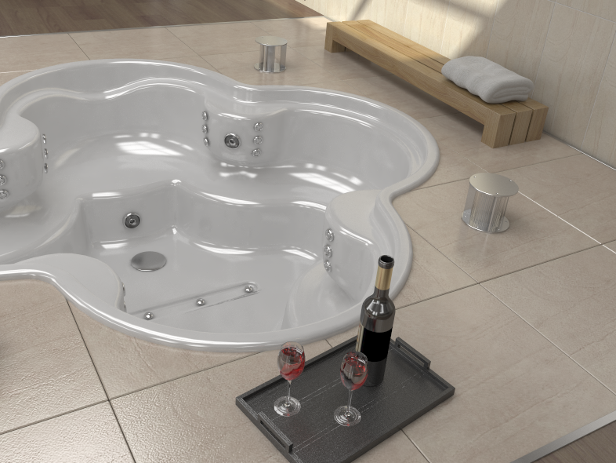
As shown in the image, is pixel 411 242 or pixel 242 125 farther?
pixel 242 125

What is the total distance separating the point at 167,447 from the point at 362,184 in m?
1.86

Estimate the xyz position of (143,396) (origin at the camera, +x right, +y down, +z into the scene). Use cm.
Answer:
(-34, 34, 144)

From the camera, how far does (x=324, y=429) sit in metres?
1.39

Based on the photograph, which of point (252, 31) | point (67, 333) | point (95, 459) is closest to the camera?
point (95, 459)

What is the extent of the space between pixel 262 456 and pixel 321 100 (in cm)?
195

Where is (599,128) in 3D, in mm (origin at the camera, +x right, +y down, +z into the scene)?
(1115, -394, 2625)

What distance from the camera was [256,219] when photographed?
2997mm

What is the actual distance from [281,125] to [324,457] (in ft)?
6.17

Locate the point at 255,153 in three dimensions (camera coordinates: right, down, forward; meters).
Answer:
(-0.22, -0.33, 2.96)

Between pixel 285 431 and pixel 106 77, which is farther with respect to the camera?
pixel 106 77

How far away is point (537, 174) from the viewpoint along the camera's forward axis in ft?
8.20

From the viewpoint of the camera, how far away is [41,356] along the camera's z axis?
1.52m

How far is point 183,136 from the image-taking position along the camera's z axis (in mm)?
3222

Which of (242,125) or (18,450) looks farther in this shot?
(242,125)

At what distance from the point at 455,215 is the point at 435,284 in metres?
0.40

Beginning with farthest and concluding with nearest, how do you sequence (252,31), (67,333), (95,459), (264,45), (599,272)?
(252,31) > (264,45) > (599,272) > (67,333) > (95,459)

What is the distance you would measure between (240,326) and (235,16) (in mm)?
2076

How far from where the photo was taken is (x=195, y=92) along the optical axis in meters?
3.08

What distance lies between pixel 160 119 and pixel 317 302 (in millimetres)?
1325

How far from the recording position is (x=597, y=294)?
6.18 feet

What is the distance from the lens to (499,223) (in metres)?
2.14

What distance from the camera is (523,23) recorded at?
2.84 m
